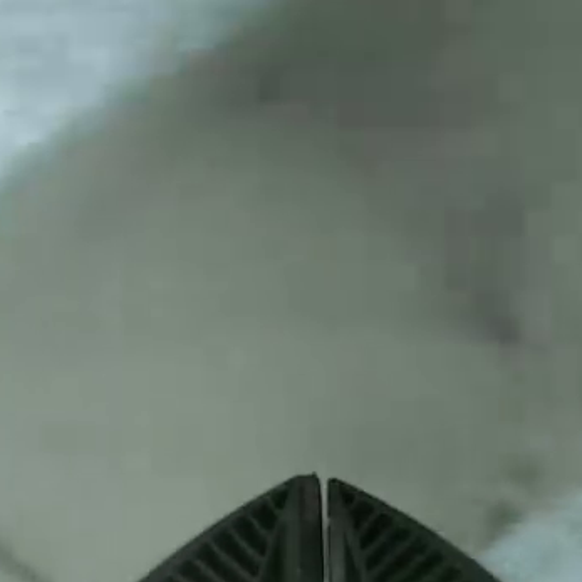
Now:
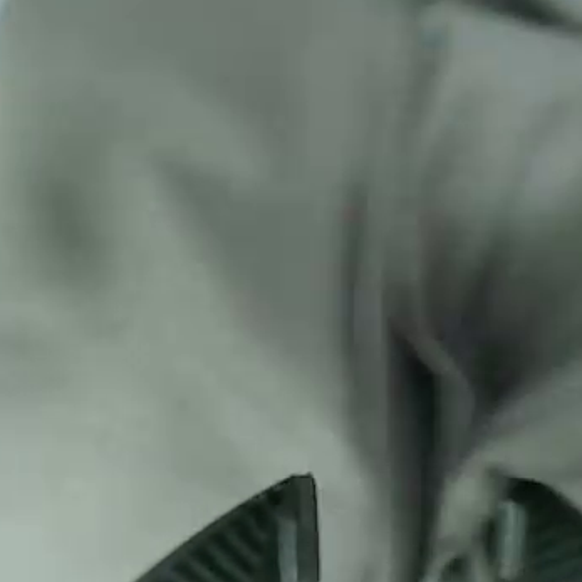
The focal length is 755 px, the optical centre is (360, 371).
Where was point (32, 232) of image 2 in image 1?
out of view
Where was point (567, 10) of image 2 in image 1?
out of view
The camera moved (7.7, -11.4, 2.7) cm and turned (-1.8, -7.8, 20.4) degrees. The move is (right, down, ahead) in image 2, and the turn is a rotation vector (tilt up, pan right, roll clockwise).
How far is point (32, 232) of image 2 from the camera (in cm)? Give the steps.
Match in image 1: out of view, so can't triangulate
Depth ≈ 13.4 cm
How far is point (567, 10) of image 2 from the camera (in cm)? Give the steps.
Match in image 1: out of view, so can't triangulate
Depth ≈ 12.2 cm
